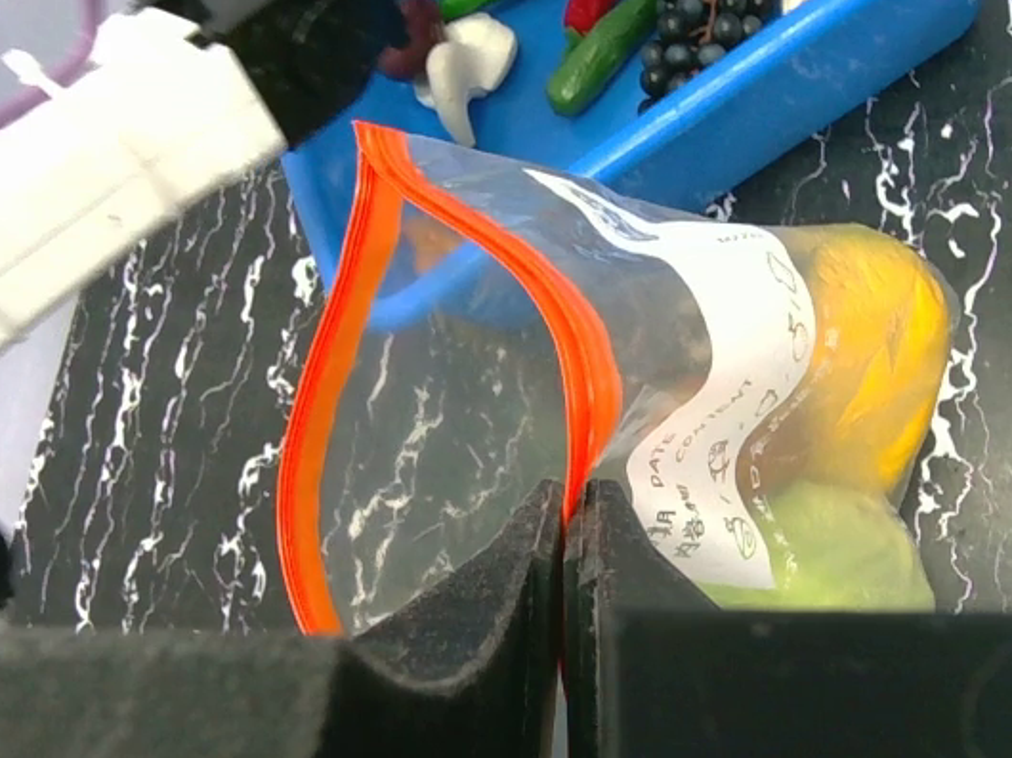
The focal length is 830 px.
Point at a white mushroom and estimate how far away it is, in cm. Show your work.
Location: (464, 67)
Edges: (428, 58), (493, 89)
Apparent size = √((493 − 428)² + (89 − 58)²) = 72 px
Physical size ≈ 4.6 cm
Depth = focal length × physical size ÷ apparent size = 830 × 4.6 ÷ 72 = 53.0 cm
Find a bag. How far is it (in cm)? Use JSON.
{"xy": [571, 335], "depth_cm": 15.0}
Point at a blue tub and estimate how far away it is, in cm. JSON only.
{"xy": [673, 153], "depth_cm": 39.8}
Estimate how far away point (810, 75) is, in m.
0.396
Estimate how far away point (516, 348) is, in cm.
19.3
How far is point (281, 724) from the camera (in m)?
0.034
